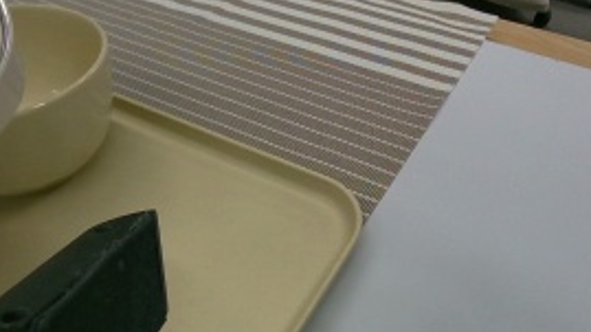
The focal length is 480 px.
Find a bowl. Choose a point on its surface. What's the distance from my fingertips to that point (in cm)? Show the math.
Where the fingertips would meet: at (377, 225), depth ≈ 11.2 cm
Bowl: at (47, 144), depth ≈ 22.7 cm
Forward = object depth - fingertip depth = 22.7 - 11.2 = 11.5 cm
Right of the fingertips ≈ -14.9 cm
Down from the fingertips ≈ -3.2 cm
Distance = √(forward² + right² + down²) = √(11.5² + (-14.9)² + (-3.2)²) = 19.1 cm
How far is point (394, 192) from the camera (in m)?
0.28
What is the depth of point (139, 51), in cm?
37.0
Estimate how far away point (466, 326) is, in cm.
21.9
